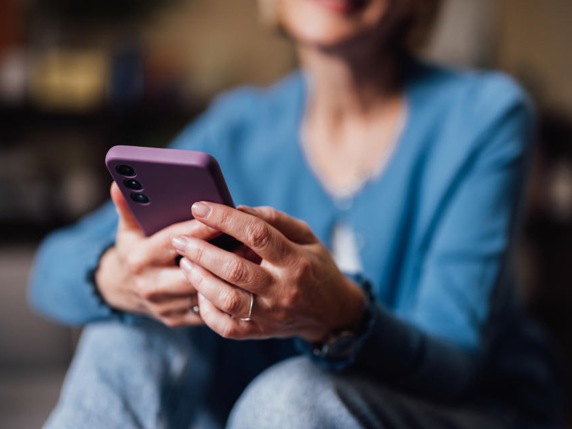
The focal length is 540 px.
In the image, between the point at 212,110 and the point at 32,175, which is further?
the point at 32,175

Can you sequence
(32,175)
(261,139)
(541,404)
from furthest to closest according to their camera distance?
(32,175) > (261,139) > (541,404)

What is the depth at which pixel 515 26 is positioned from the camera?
2150 mm

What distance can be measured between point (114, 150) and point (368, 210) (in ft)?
1.53

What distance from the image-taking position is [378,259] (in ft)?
2.65

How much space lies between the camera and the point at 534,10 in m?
2.10

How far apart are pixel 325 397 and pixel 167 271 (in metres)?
0.20

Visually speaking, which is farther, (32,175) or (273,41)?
(273,41)

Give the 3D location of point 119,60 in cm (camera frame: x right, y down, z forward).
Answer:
(-56, -52, 181)

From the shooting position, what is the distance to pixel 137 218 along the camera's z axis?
0.51 meters

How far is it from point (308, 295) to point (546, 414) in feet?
1.59

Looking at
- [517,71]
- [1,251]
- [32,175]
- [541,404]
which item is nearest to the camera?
[541,404]

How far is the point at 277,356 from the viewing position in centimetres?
77

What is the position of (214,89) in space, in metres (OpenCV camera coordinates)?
(-0.25, -0.44, 1.90)

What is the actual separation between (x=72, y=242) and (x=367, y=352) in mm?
438

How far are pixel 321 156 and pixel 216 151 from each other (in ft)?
0.62

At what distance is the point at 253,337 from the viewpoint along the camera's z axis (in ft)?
1.66

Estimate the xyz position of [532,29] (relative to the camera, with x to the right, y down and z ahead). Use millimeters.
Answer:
(963, -721, 2119)

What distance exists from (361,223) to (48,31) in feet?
5.31

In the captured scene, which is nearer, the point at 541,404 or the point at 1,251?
the point at 541,404

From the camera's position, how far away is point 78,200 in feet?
5.82

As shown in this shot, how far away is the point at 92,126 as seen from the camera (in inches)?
69.2

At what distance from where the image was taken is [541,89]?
190 cm
